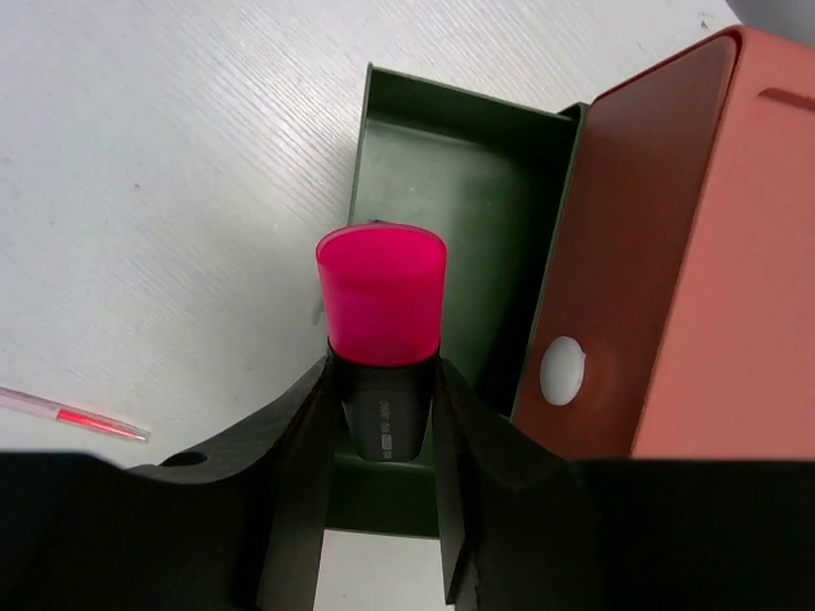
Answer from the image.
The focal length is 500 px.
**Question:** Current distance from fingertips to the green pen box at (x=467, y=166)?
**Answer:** 13.9 centimeters

